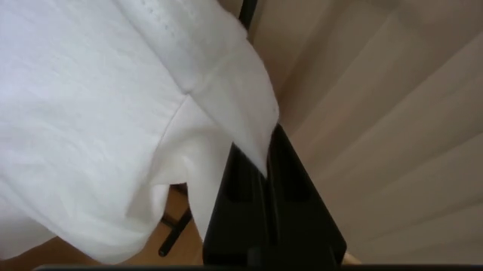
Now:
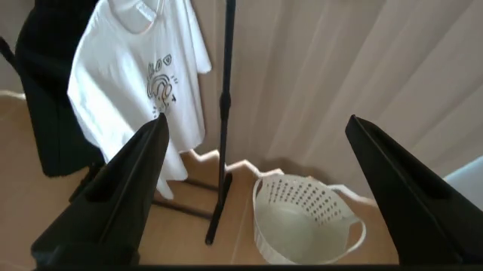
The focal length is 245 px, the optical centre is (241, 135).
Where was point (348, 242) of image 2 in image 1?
out of view
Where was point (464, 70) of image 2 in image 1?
out of view
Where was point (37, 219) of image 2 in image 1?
out of view
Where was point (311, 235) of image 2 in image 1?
out of view
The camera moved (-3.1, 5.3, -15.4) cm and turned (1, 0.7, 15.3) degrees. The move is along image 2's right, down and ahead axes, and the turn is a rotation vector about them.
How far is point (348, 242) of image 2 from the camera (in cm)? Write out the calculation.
In image 1: out of view, so can't triangulate
Depth by eye ≈ 95.4 cm
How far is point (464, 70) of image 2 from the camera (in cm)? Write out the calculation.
In image 1: out of view, so can't triangulate
Depth by eye ≈ 68.6 cm
